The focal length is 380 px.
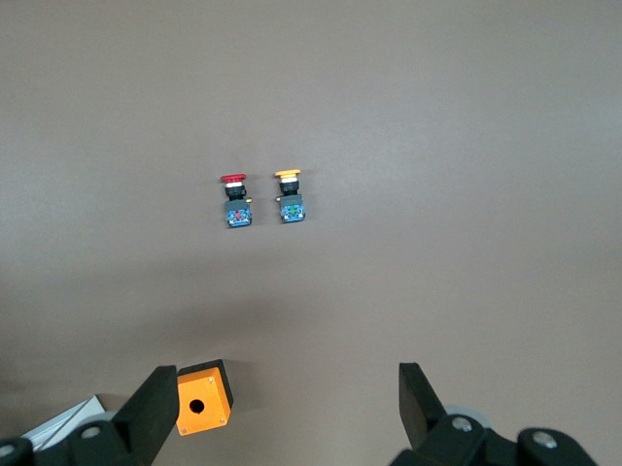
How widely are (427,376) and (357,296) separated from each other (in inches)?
7.14

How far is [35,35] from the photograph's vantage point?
0.55 m

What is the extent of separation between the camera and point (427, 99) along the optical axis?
581mm

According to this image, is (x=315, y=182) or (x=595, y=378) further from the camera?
(x=595, y=378)

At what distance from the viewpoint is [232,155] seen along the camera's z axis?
22.76 inches

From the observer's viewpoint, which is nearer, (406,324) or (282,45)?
(282,45)

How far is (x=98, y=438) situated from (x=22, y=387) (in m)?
0.67

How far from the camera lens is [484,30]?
0.57 metres

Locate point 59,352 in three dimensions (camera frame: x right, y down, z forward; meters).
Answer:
(-0.406, 0.190, 0.595)

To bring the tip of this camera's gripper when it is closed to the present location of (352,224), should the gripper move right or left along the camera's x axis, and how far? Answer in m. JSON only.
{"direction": "right", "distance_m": 0.072}

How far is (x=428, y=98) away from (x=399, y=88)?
0.153 ft

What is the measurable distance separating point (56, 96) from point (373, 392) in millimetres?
680

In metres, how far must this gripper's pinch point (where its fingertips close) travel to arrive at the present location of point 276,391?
0.50

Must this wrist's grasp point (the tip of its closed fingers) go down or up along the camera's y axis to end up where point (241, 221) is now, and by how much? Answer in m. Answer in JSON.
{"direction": "up", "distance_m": 0.079}

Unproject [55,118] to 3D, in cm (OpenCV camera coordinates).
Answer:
(-39.0, -17.5, 56.4)

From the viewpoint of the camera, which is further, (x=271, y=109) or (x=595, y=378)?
(x=595, y=378)

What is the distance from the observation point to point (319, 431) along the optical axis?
625 mm

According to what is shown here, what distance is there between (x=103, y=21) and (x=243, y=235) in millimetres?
378

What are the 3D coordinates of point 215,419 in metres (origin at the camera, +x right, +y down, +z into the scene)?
(-0.145, 0.275, 0.553)

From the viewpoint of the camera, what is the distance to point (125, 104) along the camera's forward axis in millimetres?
565

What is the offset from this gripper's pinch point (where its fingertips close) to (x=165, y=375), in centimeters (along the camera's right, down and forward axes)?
(-4.4, -0.7, -2.4)

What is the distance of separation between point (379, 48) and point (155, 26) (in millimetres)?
338

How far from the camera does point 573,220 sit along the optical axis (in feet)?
1.99

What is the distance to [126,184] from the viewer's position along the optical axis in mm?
576

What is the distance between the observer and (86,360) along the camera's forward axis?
598 mm
